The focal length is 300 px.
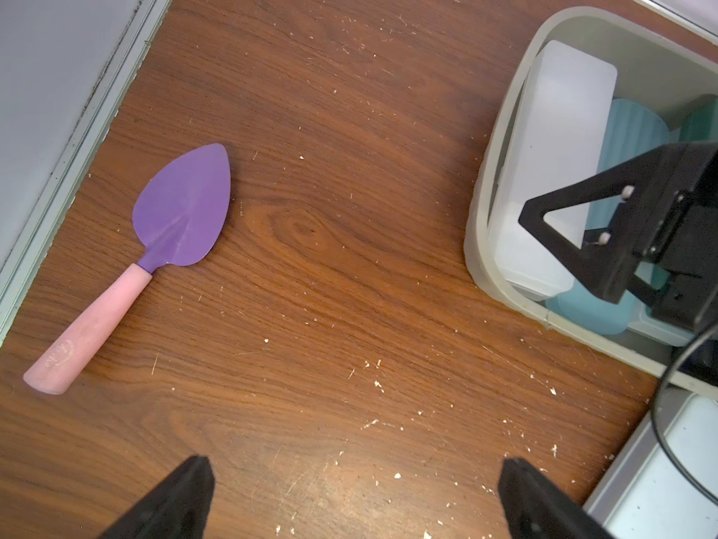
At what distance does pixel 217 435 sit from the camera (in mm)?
243

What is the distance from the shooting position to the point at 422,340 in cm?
27.6

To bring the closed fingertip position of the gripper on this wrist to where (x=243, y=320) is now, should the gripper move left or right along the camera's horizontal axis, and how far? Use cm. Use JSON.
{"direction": "left", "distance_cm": 9.9}

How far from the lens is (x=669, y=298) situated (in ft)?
0.439

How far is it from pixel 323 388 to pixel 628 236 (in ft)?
0.737

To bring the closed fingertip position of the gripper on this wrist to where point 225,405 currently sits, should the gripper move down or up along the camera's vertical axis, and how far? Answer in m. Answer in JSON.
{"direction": "down", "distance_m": 0.052}

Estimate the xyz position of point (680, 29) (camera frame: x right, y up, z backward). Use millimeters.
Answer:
(384, 268, -380)

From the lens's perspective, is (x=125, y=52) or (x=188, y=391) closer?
(x=188, y=391)

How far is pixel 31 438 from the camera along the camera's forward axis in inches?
8.96

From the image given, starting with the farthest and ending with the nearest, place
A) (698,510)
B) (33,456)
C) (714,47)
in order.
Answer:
(714,47) → (698,510) → (33,456)

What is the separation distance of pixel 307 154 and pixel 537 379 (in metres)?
0.295

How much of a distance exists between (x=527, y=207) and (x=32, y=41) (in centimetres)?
41.5

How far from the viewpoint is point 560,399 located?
284mm

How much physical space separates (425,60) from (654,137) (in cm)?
24.2

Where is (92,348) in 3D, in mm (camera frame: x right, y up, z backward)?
(-201, -56, -222)

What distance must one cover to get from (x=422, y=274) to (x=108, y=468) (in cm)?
30.2

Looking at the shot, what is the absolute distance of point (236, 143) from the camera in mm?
285

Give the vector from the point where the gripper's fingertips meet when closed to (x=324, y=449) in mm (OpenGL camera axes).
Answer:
(-29, -89, -159)

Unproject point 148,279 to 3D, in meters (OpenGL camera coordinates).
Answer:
(-0.175, -0.008, -0.248)

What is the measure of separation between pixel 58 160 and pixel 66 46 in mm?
96

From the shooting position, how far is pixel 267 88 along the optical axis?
0.297m

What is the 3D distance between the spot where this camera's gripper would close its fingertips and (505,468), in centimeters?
4.5

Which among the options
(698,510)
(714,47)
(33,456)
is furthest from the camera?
(714,47)

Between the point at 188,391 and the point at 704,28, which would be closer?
the point at 188,391

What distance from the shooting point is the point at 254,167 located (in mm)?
283

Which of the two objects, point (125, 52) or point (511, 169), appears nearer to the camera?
point (511, 169)

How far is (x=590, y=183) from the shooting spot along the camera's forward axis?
0.156 m
